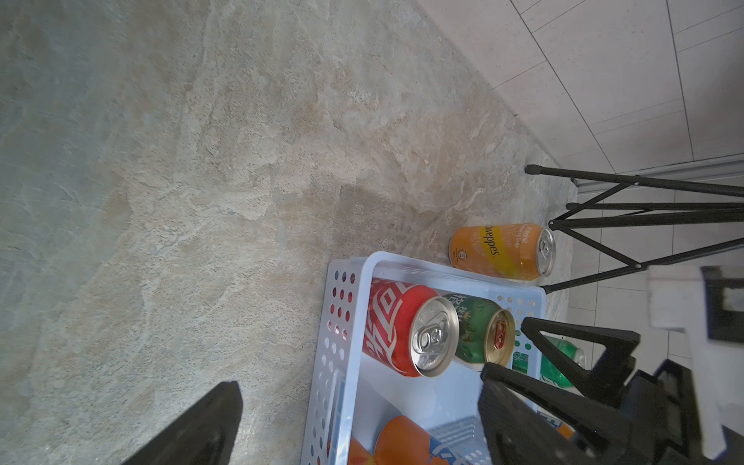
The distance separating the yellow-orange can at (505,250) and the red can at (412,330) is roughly 7.7 inches.
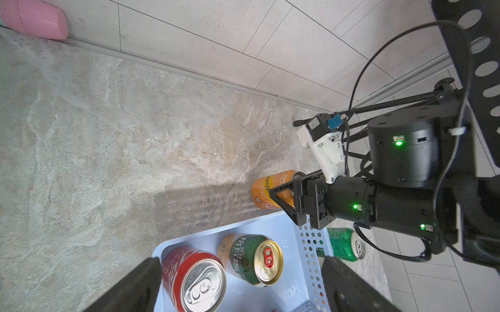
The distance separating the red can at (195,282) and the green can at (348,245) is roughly 12.6 inches.
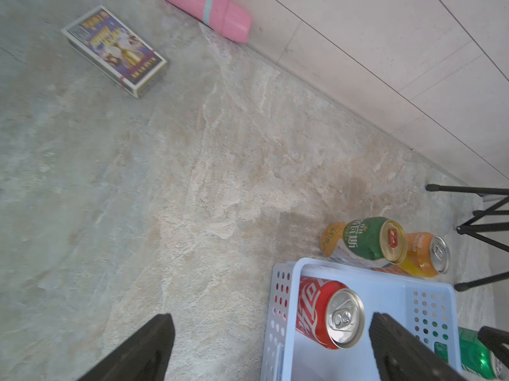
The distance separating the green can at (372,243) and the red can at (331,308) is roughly 4.0 inches.
